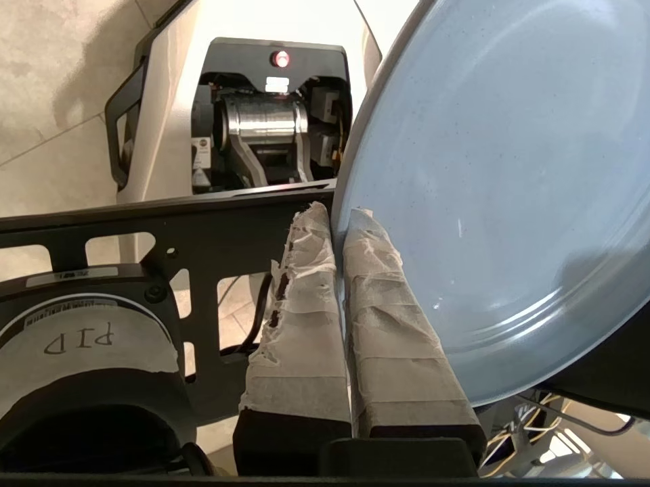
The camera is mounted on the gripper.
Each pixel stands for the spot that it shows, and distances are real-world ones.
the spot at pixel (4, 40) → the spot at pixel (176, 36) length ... 35 cm
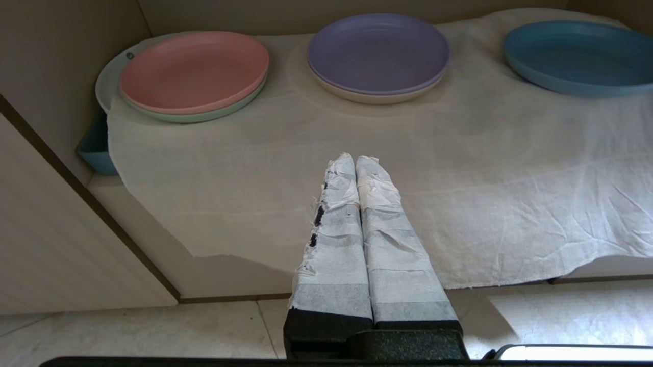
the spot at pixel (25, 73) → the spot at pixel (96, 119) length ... 10 cm
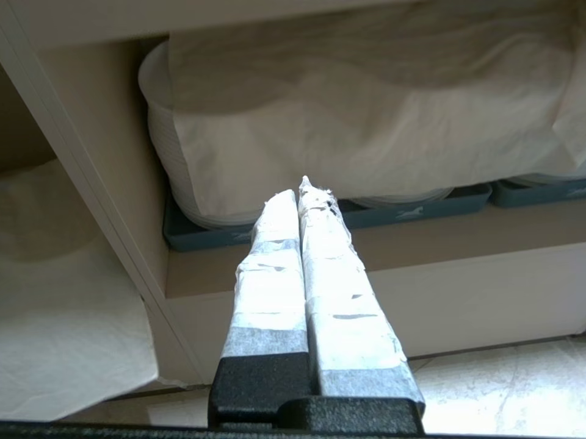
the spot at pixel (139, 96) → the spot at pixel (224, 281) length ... 28 cm
